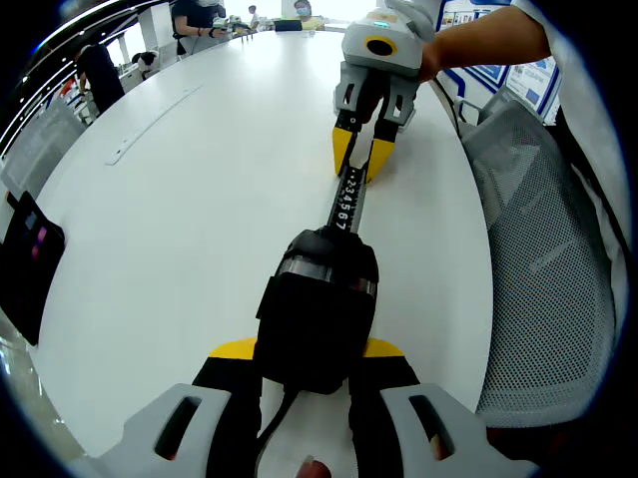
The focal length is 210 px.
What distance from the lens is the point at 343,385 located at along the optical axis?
0.13 metres

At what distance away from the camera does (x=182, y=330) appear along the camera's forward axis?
143mm

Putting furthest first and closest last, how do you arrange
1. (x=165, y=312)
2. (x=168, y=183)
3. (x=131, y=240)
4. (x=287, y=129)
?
(x=287, y=129)
(x=168, y=183)
(x=131, y=240)
(x=165, y=312)

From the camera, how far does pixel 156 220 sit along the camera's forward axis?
18.9 cm

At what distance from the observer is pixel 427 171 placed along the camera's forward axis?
24.4 centimetres

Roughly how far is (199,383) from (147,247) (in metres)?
0.19

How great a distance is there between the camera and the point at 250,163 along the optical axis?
233 millimetres

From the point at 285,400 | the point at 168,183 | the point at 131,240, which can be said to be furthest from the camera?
the point at 168,183

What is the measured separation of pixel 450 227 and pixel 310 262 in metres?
0.20

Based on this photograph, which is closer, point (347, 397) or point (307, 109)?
point (347, 397)

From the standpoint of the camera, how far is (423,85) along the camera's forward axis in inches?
17.30

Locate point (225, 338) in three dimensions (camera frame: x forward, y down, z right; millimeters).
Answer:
(146, 81, -76)

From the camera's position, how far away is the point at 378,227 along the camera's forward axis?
19.9 cm

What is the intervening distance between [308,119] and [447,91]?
3.73m

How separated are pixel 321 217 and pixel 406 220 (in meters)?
0.09

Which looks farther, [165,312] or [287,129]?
[287,129]

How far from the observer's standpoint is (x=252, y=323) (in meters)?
0.16

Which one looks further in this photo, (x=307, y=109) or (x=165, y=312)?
(x=307, y=109)

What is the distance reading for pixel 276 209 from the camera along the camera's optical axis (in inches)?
8.11

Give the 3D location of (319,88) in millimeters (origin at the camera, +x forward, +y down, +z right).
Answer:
(348, -304, 4)

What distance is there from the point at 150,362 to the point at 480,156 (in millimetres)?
531

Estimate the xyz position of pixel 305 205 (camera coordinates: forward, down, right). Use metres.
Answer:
(0.210, -0.034, -0.014)

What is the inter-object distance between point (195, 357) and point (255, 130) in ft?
0.94
